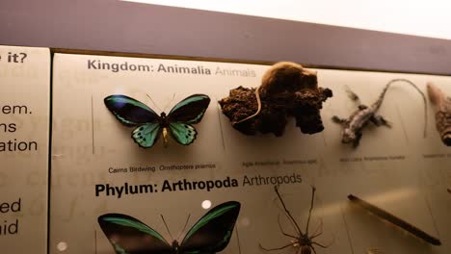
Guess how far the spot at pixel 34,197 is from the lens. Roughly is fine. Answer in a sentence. I'd say 0.64 m.
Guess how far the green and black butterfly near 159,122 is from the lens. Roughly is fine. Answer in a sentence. I'd say 0.70 m.
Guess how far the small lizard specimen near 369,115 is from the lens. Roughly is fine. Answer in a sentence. I'd say 0.81 m.
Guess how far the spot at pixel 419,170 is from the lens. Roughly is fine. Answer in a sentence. I'd say 0.81 m.
